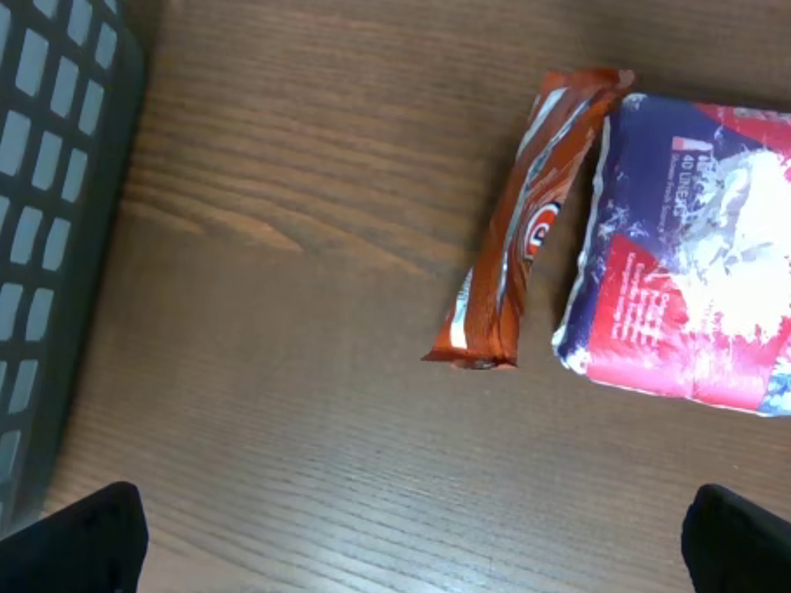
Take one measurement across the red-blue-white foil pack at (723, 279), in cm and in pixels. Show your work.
True span: about 13.2 cm
Endpoints: (701, 401), (755, 111)
Span in pixels = sqrt((755 - 701)^2 + (401 - 111)^2) = 295 px
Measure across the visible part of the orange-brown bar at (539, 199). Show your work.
True span: about 17.3 cm
Endpoints: (467, 367), (595, 69)
Span in pixels = sqrt((595 - 467)^2 + (367 - 69)^2) = 324 px
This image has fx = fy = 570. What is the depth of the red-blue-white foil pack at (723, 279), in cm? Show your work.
Depth = focal length * true span / span in pixels = 570 * 13.2 / 295 = 25.5 cm
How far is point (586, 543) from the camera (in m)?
0.29
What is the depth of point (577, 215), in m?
0.31
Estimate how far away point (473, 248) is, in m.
0.32
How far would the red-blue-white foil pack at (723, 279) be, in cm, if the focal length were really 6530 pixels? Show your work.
Depth = focal length * true span / span in pixels = 6530 * 13.2 / 295 = 292.2 cm
